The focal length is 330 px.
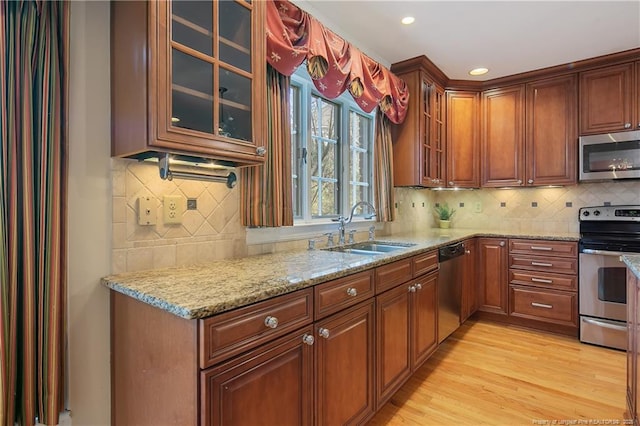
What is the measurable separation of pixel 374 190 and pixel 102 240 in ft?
6.87

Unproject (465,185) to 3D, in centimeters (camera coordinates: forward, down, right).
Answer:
(365, -30, 159)

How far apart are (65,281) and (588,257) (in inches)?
141

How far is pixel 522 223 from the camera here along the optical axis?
3721 mm

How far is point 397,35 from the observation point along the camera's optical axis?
2.58 m

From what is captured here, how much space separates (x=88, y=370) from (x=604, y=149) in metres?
4.04

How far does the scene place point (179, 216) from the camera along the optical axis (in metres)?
1.55

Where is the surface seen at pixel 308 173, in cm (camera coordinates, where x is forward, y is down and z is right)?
(240, -28, -8)

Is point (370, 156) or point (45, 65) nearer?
point (45, 65)

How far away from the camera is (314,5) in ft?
7.14

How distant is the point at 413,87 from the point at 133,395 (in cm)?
304

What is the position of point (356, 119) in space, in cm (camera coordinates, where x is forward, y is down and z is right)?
(304, -85, 33)

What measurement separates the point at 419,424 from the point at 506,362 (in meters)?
1.12

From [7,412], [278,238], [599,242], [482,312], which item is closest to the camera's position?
[7,412]

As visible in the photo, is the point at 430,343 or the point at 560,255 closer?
the point at 430,343

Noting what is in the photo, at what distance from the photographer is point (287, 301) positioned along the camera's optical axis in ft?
4.08

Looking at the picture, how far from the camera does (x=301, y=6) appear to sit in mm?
2127

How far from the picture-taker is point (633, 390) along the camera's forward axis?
1604mm

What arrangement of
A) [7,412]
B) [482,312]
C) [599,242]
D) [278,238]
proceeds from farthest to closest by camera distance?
[482,312]
[599,242]
[278,238]
[7,412]

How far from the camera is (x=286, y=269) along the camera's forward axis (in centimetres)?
151

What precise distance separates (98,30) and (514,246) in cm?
348

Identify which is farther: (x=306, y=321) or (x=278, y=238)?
(x=278, y=238)

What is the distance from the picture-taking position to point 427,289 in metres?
2.35
